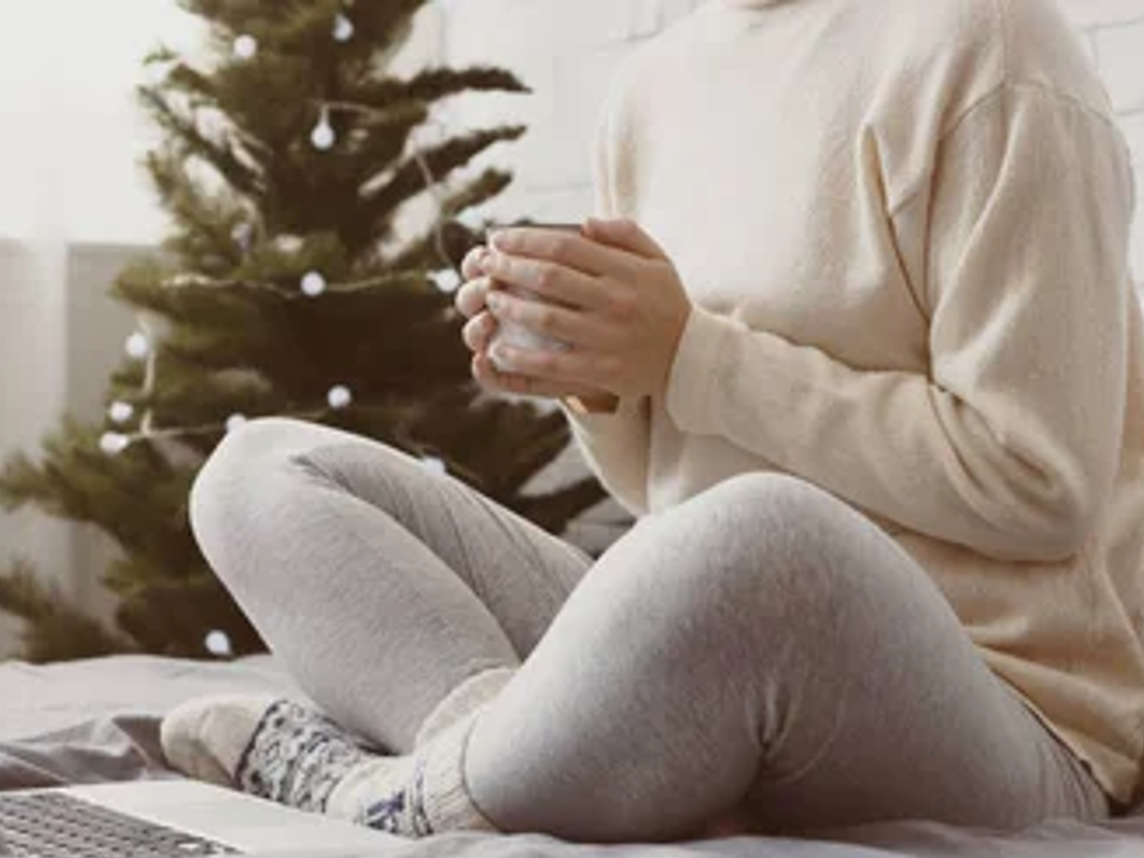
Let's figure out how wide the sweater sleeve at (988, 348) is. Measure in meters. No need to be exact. 0.2m wide.
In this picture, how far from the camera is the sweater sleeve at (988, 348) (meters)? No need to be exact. I'd say 2.2m.
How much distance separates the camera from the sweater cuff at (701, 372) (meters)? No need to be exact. The depth is 2.3m.
